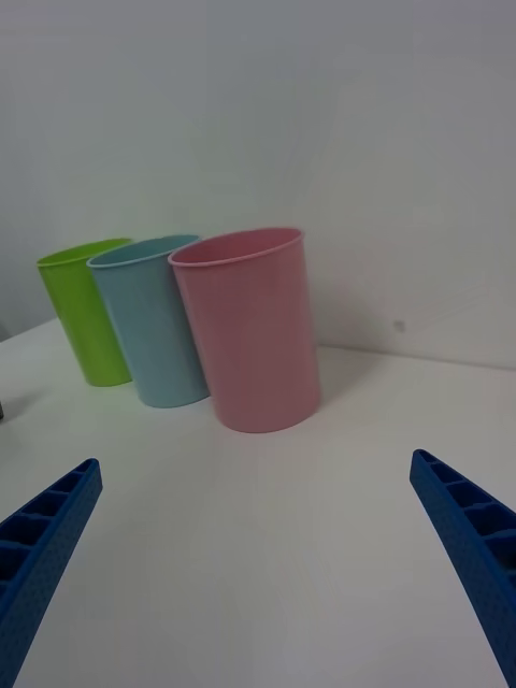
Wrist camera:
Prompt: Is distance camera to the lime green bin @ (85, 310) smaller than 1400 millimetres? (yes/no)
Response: Yes.

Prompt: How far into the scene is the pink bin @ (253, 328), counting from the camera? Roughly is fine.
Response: 45 centimetres, roughly.

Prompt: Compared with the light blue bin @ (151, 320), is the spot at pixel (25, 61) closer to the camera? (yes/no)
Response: No.

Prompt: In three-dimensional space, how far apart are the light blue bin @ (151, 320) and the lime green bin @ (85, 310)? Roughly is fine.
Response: Roughly 17 centimetres in a straight line.

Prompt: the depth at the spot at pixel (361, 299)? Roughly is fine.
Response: Looks like 59 centimetres.

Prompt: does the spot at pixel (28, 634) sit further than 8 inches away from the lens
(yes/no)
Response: No.

